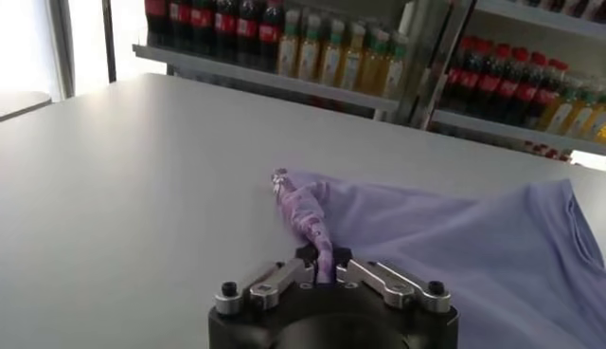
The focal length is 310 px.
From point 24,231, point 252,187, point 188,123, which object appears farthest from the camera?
point 188,123

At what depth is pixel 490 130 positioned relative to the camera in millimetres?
1112

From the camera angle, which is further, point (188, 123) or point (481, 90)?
point (481, 90)

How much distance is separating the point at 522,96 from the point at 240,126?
1084 millimetres

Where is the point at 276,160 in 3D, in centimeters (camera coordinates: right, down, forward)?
(-3.0, -2.1, 35.9)

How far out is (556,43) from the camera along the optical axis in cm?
130.6

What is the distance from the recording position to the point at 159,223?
23.3cm

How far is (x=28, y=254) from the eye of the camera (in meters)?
0.187

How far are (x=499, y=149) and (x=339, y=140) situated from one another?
1.106 ft

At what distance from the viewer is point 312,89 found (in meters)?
1.045

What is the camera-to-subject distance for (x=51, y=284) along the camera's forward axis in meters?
0.173

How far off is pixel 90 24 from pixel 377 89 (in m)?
1.520

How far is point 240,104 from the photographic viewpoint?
19.29 inches

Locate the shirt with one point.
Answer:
(454, 236)

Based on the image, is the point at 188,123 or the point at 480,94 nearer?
the point at 188,123

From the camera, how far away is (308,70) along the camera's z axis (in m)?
1.037

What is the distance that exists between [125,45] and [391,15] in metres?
1.272

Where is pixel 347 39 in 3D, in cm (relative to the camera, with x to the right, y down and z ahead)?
(14.7, -45.7, 101.9)
